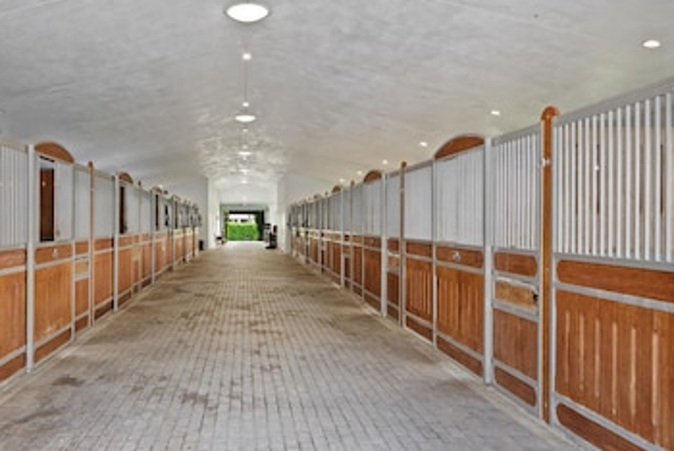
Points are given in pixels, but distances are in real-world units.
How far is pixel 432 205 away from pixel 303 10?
308 centimetres

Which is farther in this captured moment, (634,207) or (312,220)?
(312,220)

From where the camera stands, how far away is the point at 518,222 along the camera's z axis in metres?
4.65

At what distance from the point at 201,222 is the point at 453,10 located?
77.0ft

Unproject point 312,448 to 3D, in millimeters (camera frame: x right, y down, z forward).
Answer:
(-144, 1231, 3433)

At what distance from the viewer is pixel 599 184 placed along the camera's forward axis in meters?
3.74

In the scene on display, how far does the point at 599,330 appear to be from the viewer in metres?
3.58

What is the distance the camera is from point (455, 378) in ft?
17.0

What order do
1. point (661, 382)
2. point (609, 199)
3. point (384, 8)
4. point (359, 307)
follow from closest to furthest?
1. point (661, 382)
2. point (609, 199)
3. point (384, 8)
4. point (359, 307)

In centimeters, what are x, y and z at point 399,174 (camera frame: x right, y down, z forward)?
(72, -62, 779)

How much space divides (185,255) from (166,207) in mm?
4209

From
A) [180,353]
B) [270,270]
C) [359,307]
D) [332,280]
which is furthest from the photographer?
[270,270]

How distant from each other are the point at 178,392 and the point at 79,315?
271cm

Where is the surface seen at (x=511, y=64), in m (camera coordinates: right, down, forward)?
(2.50, -2.37, 9.72)

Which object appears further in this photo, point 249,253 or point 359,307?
point 249,253

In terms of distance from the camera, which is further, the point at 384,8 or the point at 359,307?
the point at 359,307

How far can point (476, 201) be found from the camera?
5502 mm

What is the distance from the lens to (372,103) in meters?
12.8

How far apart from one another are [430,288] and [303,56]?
5000 millimetres

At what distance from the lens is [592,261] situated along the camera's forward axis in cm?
366

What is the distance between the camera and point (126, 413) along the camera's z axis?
386 cm

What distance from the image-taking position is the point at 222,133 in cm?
1763

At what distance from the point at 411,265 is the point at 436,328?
103 centimetres
